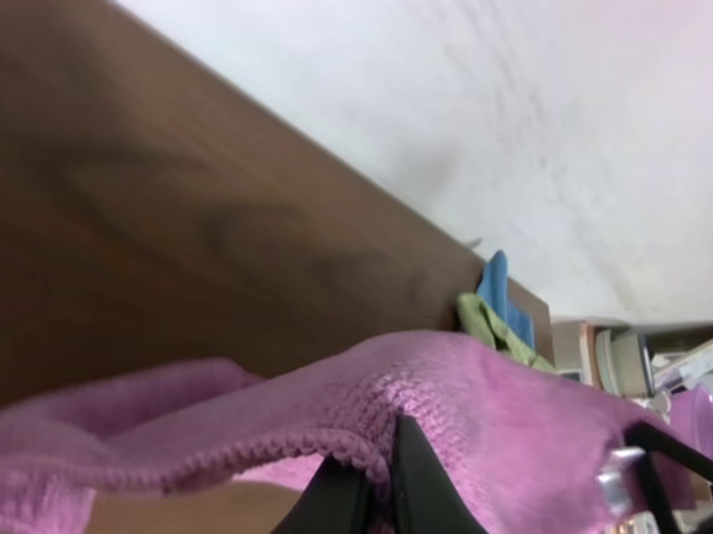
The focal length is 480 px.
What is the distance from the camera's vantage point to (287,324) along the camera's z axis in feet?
1.089

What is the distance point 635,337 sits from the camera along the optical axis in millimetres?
1208

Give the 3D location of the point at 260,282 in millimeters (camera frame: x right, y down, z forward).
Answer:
(-62, 10, 318)

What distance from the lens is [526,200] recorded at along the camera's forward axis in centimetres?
57.0

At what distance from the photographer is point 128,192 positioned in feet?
0.831

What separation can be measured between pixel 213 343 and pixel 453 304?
0.345 metres

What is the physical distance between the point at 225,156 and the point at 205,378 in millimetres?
140

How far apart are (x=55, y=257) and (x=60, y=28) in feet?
0.373

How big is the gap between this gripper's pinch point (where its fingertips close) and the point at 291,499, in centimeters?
24.4

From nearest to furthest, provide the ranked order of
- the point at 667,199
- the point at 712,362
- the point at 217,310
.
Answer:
1. the point at 217,310
2. the point at 667,199
3. the point at 712,362

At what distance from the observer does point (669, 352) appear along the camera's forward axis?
4.382ft

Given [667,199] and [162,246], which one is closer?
[162,246]

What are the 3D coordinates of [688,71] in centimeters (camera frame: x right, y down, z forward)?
(26.2, -15.4, 36.5)

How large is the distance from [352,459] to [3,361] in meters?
0.187

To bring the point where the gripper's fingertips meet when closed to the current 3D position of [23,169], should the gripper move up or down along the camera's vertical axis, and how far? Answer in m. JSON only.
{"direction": "up", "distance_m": 0.076}

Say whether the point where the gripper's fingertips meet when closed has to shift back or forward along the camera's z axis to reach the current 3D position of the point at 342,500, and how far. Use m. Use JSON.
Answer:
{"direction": "back", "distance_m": 0.033}

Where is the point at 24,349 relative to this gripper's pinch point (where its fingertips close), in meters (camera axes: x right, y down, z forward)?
(-0.140, 0.000, 0.108)

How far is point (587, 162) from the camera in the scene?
490 mm

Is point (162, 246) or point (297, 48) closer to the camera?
point (162, 246)

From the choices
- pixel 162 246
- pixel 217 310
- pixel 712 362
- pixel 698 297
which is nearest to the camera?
pixel 162 246

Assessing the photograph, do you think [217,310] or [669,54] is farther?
[669,54]

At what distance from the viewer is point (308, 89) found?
1.238 ft

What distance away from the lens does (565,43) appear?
342mm

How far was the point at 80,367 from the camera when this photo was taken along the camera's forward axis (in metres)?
0.219

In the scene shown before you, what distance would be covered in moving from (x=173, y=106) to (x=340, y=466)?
269 mm

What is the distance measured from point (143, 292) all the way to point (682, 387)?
5.687ft

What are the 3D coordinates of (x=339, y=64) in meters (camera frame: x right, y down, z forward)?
(-0.012, -0.149, 0.356)
